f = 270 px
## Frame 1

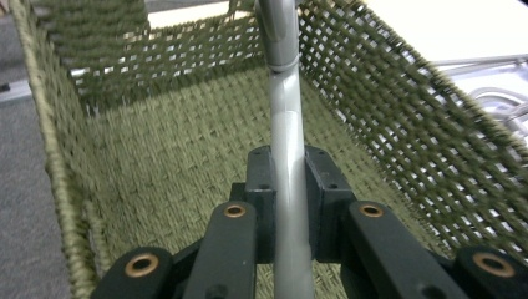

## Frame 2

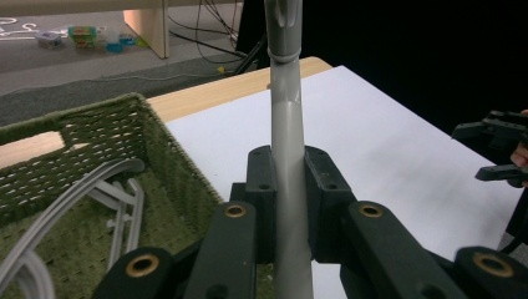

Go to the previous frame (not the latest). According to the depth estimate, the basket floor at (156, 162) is 24.8 centimeters from the camera.
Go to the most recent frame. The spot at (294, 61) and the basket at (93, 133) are 28.6 centimeters apart.
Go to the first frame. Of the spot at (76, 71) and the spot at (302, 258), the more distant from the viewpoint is the spot at (76, 71).
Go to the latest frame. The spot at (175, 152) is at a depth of 28.7 centimeters.
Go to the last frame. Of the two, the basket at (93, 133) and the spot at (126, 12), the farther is the spot at (126, 12).
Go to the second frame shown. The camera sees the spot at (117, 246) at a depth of 30.2 centimeters.
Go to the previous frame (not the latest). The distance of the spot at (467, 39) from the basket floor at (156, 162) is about 55.1 centimeters.
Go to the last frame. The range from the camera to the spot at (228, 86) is 61.4 centimeters.
